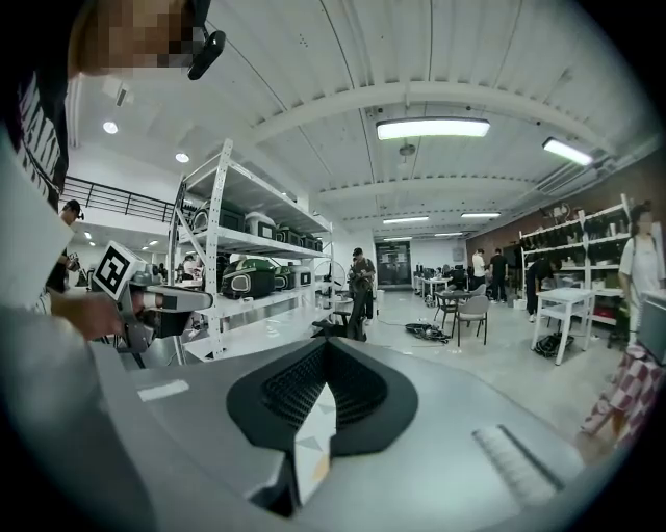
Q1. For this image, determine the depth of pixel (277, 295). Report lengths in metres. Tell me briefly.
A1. About 1.16 metres.

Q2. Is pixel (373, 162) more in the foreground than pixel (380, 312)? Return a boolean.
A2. True

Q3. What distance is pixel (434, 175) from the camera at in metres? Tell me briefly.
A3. Its depth is about 2.39 metres.

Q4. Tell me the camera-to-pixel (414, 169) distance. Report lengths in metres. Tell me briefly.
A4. That's 2.32 metres.

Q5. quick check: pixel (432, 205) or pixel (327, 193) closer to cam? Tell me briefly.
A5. Pixel (327, 193) is closer.

